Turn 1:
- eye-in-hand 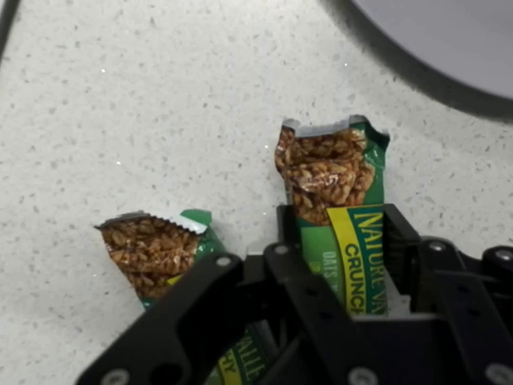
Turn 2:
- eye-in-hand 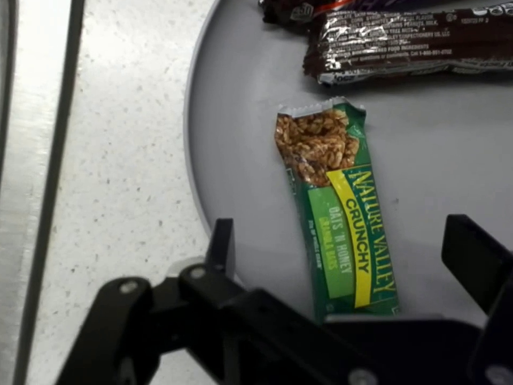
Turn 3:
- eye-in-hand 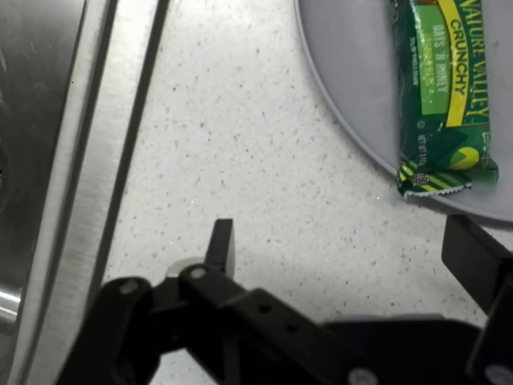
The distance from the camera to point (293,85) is 22.6 cm.
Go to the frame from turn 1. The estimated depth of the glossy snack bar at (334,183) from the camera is 15.3 cm.
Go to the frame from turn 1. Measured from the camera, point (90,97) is 18.4 cm away.
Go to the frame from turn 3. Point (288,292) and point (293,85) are 12.3 cm apart.
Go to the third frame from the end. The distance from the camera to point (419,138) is 18.6 cm.
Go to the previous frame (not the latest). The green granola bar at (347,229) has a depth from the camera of 18.5 cm.
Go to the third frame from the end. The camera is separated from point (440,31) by 17.1 cm.
